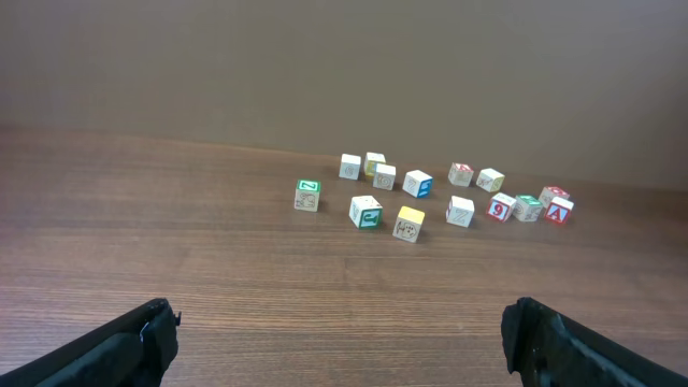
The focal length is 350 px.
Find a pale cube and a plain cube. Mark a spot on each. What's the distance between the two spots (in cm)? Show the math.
Pale cube: at (306, 199), depth ≈ 45.3 cm
Plain cube: at (410, 219), depth ≈ 42.4 cm
Gap in the image plane ≈ 13.0 cm
Depth gap = 45.3 − 42.4 = 2.9 cm
Total distance = √(gap in the image plane² + depth gap²) = √(13.0² + 2.9²) = 13.3 cm
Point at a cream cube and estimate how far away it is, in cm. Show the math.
Pixel: (459, 211)
Edge pixels: (456, 223), (464, 198)
Span in the image = √((464 − 456)² + (223 − 198)²) = 26 px
Physical span ≈ 3.7 cm
Depth = focal length × physical span ÷ span in the image = 350 × 3.7 ÷ 26 = 49.8 cm
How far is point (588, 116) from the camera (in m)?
0.644
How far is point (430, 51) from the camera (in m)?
0.556
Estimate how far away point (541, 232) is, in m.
0.504
